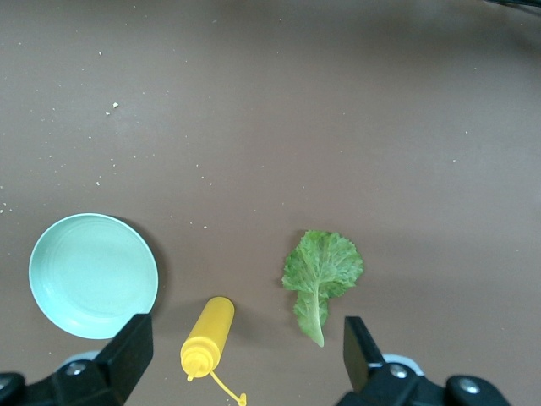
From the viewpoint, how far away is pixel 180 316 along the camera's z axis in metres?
0.527

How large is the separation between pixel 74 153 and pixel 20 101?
0.111 metres

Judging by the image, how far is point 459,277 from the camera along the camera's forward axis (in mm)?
512

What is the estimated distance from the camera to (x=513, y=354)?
525mm

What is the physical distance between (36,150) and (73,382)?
522 mm

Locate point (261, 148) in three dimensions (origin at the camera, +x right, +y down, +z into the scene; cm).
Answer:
(-1.7, -8.4, 49.4)

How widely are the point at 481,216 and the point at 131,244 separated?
0.544 m

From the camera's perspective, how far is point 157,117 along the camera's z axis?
1.611ft

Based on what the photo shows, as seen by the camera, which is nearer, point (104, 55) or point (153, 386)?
point (104, 55)

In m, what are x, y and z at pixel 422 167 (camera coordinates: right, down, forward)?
(0.227, -0.057, 0.494)

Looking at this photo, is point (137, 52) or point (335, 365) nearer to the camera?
point (137, 52)

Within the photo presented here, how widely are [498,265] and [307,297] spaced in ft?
1.002

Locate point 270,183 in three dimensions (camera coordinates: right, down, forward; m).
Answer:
(-0.003, -0.033, 0.500)

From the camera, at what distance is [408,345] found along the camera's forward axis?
0.526 metres

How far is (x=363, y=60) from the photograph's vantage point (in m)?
0.477

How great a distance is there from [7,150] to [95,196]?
0.152 meters

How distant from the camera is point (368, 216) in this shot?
0.504 meters

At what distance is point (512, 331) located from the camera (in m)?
0.520

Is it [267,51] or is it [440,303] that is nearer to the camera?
[267,51]

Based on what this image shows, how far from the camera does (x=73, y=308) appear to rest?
0.521 meters

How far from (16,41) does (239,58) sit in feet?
1.090
